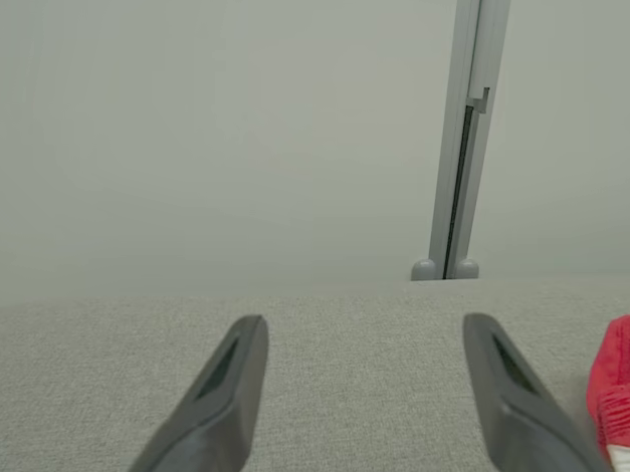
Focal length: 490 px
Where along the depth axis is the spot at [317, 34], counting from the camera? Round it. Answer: 67 cm
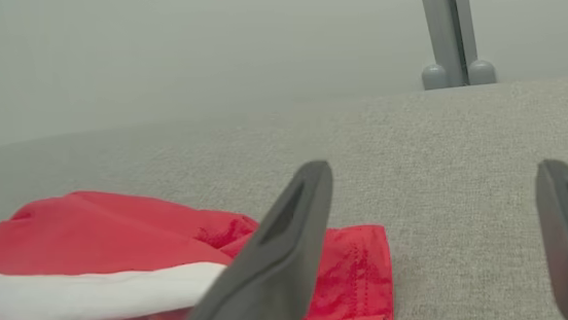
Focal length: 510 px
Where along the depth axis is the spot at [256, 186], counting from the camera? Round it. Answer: 37 cm
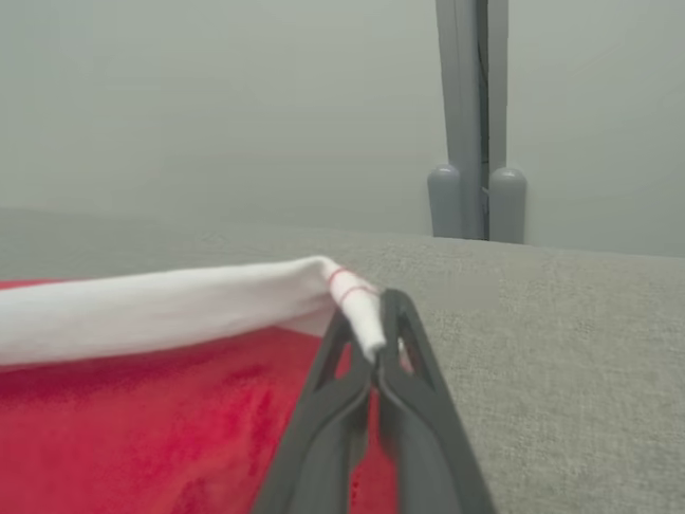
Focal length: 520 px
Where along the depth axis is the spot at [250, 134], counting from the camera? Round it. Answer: 69 cm
